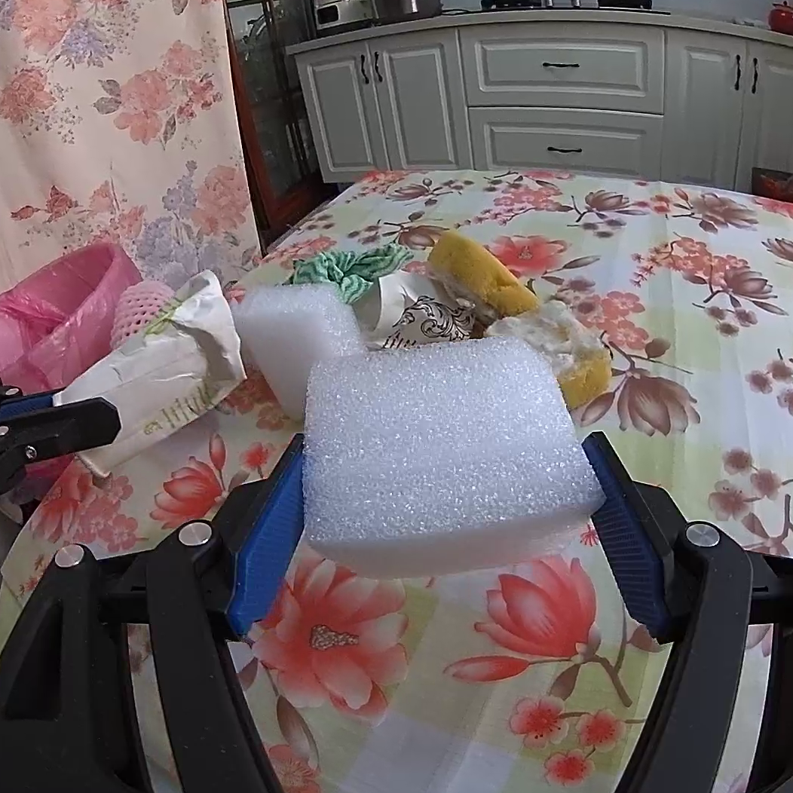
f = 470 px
(1) Is the yellow sponge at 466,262 too wide to go between the gripper's fingers at their full opening of 1.1 cm? Return a boolean.
Solution: True
(2) In image coordinates, must the green cloth at 353,273 move up or down to reach the white foam block at 445,460?
Solution: down
(3) In image coordinates, must the yellow sponge move up or down to reach the white foam block at 445,460?
Solution: down
(4) To be at the yellow sponge, must the white foam block at 445,460 go farther from the camera or closer to it?
Solution: farther
(5) The white foam block at 445,460 stays put while the green cloth at 353,273 is moved to it. Is that move closer to the camera or farther from the camera?
Solution: closer
